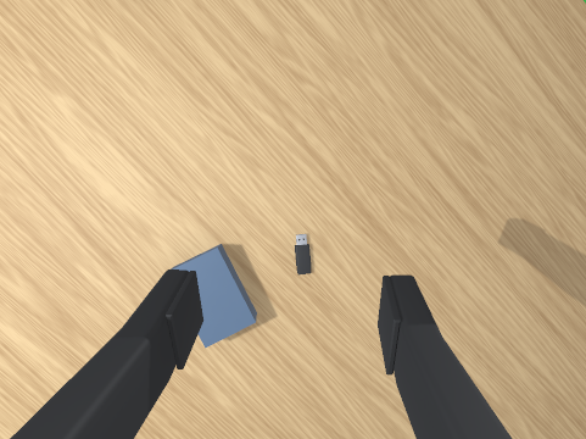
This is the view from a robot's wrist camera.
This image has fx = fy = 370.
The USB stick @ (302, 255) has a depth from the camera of 43 centimetres.
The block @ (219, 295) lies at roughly 40 centimetres from the camera.
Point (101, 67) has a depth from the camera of 41 centimetres.
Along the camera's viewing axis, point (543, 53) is 44 centimetres out.
